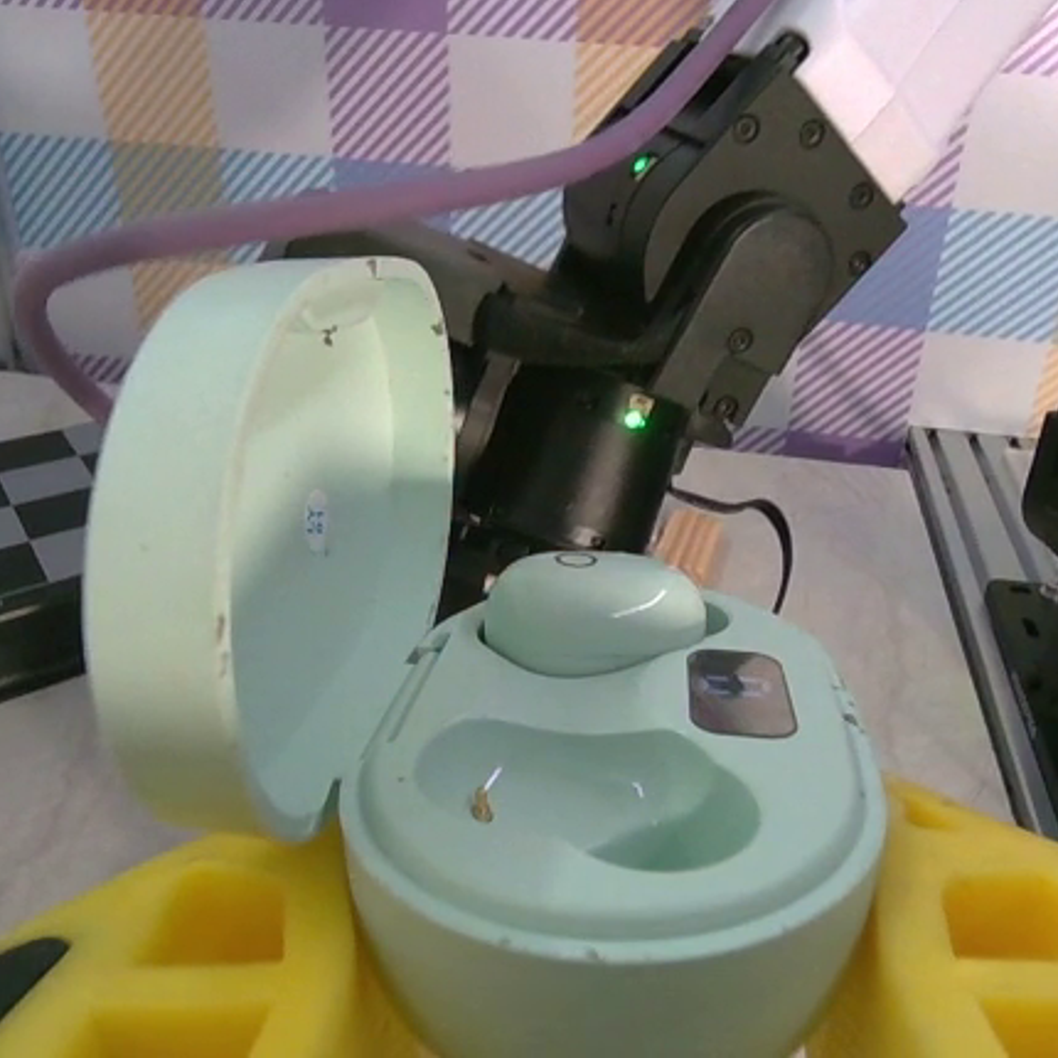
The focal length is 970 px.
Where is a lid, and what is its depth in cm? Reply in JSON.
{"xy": [276, 456], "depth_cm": 7.3}
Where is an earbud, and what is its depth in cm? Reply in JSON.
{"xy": [567, 613], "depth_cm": 8.0}
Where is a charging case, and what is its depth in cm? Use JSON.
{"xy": [557, 896], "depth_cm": 5.5}
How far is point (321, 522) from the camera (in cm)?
8.2
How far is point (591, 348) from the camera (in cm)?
23.7
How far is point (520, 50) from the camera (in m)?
0.65
